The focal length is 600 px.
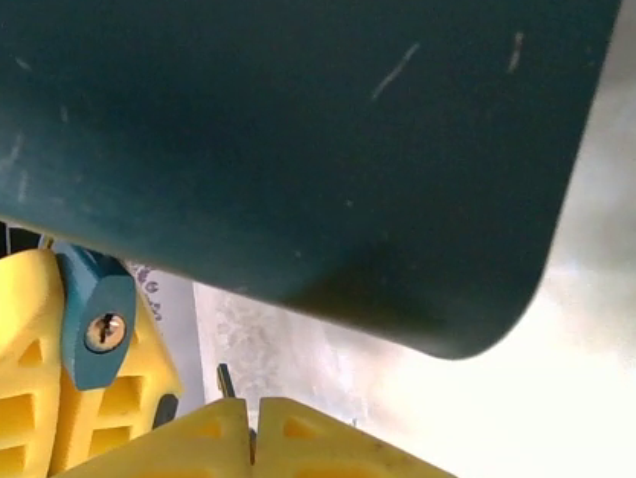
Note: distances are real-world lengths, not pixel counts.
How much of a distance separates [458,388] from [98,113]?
0.140 metres

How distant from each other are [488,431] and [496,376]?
16 millimetres

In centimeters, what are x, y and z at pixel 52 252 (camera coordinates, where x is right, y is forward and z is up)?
(-5.4, 11.8, -0.3)

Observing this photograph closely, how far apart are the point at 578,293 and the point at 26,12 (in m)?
0.109

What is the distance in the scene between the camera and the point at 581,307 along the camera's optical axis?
121 millimetres

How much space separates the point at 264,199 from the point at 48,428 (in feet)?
0.318

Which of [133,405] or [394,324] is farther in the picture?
[133,405]

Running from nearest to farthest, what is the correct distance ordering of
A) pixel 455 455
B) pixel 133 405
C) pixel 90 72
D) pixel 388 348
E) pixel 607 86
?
1. pixel 90 72
2. pixel 607 86
3. pixel 133 405
4. pixel 455 455
5. pixel 388 348

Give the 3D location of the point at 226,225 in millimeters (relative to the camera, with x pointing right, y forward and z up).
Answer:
(-8, 52, 1)

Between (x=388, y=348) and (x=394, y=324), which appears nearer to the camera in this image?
(x=394, y=324)

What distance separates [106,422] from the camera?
13.1 cm

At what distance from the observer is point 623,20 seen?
0.103 m

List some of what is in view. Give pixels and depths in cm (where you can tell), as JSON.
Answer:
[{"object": "key", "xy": [223, 374]}, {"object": "tin box", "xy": [223, 60], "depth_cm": 5.0}]

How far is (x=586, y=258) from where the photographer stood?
0.387 ft

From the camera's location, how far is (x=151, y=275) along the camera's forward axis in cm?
68.8

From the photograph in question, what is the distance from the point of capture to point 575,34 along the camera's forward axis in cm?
5.5

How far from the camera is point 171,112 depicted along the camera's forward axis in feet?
0.162

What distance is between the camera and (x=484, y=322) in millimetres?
60
